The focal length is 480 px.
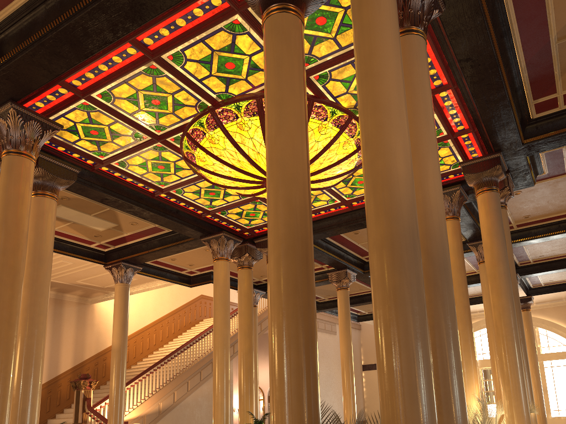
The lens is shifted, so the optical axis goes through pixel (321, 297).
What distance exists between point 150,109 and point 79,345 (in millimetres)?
11994

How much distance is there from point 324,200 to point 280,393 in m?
6.89

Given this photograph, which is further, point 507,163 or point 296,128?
point 507,163

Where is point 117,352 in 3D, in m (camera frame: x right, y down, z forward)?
(-4.82, 1.31, 11.43)

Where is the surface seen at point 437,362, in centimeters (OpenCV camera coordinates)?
(89, 49, 365)

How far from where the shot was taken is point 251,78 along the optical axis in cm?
602

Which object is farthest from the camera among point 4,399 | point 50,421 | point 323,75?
point 50,421

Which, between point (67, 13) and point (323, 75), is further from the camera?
point (323, 75)

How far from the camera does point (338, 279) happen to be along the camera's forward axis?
13528 mm

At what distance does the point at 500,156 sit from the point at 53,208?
683 cm

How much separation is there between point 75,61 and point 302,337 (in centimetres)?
420

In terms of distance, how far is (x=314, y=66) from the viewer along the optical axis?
5871 mm

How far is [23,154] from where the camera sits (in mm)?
5893

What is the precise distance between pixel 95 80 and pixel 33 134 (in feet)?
3.36

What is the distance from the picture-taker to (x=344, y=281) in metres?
13.5

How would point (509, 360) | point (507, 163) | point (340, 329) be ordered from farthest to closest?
point (340, 329)
point (507, 163)
point (509, 360)

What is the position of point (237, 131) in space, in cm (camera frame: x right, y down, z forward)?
(-117, -228, 659)

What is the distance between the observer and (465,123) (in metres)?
7.29

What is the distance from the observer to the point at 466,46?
5295 mm

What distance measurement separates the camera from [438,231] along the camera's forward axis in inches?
153

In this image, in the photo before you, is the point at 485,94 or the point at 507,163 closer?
the point at 485,94

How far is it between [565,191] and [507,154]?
3.12 m

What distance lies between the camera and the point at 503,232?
7.60 meters
